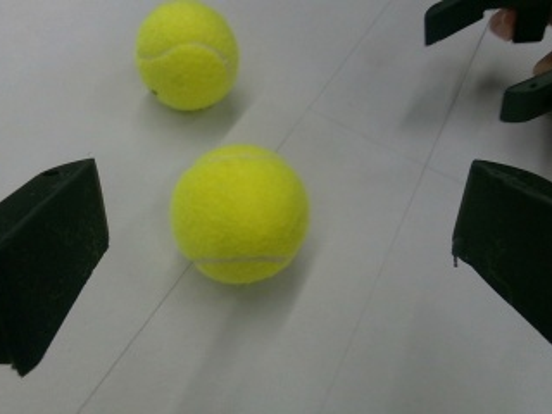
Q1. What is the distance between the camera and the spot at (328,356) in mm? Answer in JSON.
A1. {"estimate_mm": 186}

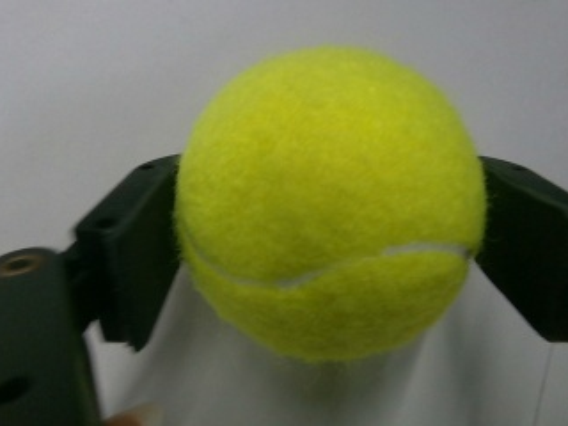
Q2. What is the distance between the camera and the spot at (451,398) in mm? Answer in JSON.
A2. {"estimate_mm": 103}

